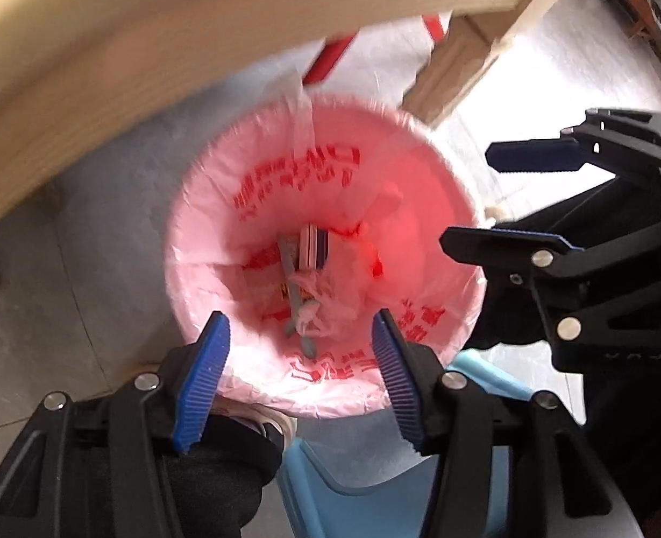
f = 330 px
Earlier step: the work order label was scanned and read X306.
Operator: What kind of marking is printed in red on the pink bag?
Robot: Text
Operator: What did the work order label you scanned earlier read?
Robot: The work order label read X306.
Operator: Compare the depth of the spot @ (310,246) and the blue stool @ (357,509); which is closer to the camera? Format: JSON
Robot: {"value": "blue stool"}
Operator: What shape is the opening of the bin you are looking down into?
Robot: The opening of the bin is round.
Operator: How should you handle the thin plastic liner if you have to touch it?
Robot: Gently, without tearing it
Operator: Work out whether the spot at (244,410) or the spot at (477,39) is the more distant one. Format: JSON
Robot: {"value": "spot at (244,410)"}
